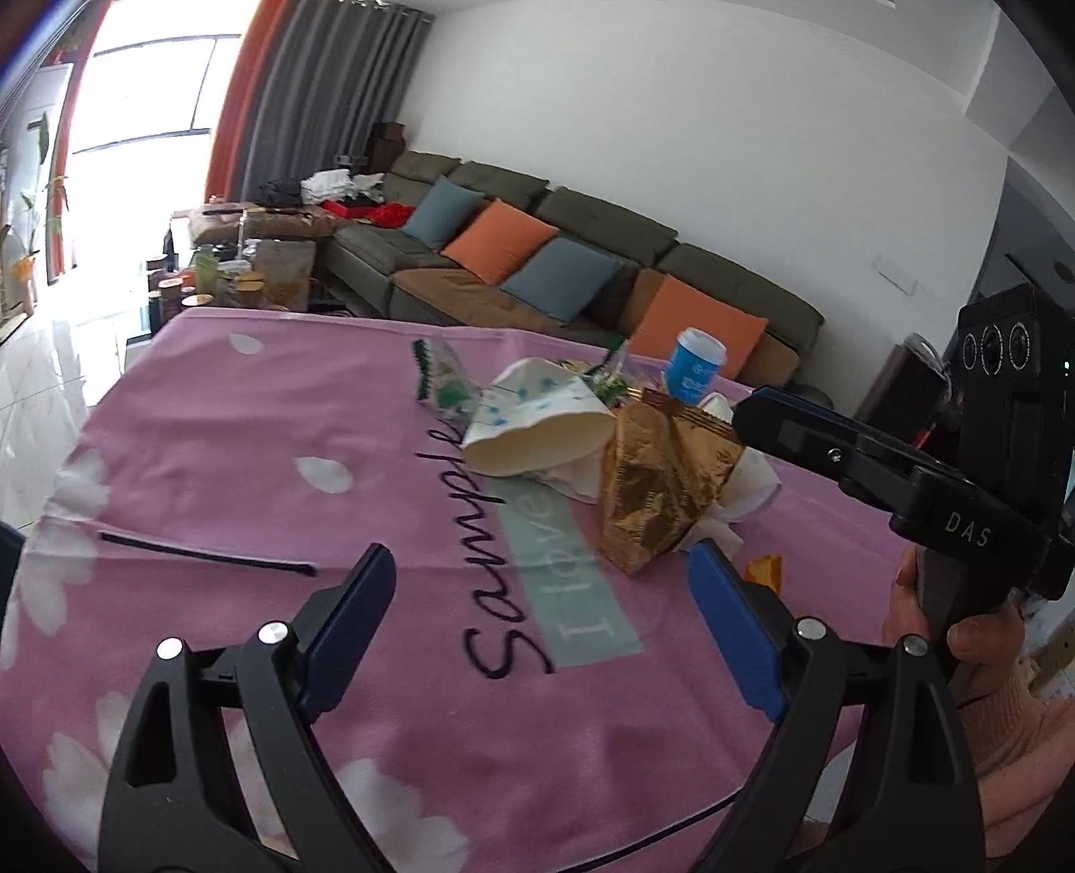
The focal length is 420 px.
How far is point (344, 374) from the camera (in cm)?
27.4
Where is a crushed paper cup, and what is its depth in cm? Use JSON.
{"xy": [539, 416], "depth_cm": 24.1}
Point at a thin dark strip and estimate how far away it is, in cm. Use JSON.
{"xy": [300, 571], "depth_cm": 14.8}
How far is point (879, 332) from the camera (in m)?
1.21
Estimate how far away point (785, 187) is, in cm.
128.4
